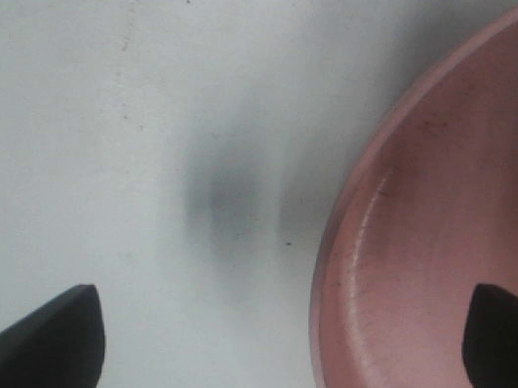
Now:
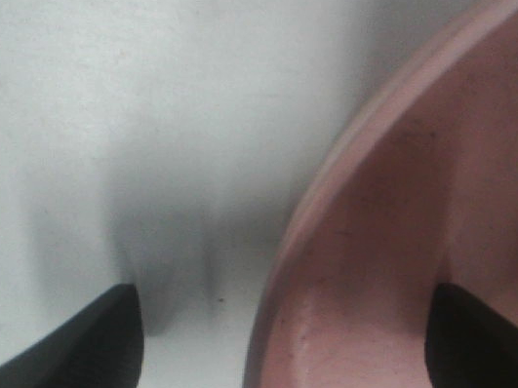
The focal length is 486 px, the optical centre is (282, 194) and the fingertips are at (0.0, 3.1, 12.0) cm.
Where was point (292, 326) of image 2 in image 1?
[344, 257]
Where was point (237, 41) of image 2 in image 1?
[316, 60]
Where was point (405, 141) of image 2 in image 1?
[425, 128]
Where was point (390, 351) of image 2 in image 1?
[410, 289]
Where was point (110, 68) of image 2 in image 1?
[231, 74]
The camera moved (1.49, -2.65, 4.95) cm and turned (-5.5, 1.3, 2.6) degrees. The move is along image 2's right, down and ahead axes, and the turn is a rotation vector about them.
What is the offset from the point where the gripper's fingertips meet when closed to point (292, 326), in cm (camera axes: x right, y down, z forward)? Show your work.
In image 1: (344, 257)
Lens distortion: small
Without the rotation = (344, 257) rotated by (5.5, -1.3, -2.6) degrees = (334, 207)
Shift in y = 207 - 326 = -119 px
Pixels from centre = 207 - 194 = 13 px
Depth = (focal length * move down - pixels from centre * move ahead) / shift = (486 * (-2.65) - 13 * 4.95) / (-119) = (-1287.9 - 64.35) / (-119) = -1352.25 / (-119) = 11.4 cm
Right of the camera = (x - centre x) * depth / focal length = (292 - 282) * 11.4 / 486 = 0.2 cm
Down from the camera = (y - centre y) * depth / focal length = (326 - 194) * 11.4 / 486 = 3.1 cm
From the fingertips = (right, down, depth) - fingertips = (0.2, 3.1, 11.4) - (0.0, 3.1, 12.0) = (0.2, 0.0, -0.6) cm
Between the fingers? yes
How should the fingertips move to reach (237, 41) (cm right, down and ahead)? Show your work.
In image 1: (316, 60)
Lens distortion: small
Without the rotation = (316, 60) rotated by (5.5, -1.3, -2.6) degrees = (298, 7)
Shift in x = 298 - 237 = 61 px
Pixels from centre = 298 - 282 = 16 px
Depth = (focal length * move right - pixels from centre * move ahead) / shift = (486 * 1.49 - 16 * 4.95) / 61 = (724.14 - 79.2) / 61 = 644.94 / 61 = 10.6 cm
Right of the camera = (x - centre x) * depth / focal length = (237 - 282) * 10.6 / 486 = -1.0 cm
Down from the camera = (y - centre y) * depth / focal length = (41 - 194) * 10.6 / 486 = -3.3 cm
From the fingertips = (right, down, depth) - fingertips = (-1.0, -3.3, 10.6) - (0.0, 3.1, 12.0) = (-1.0, -6.4, -1.4) cm
Between the fingers? no
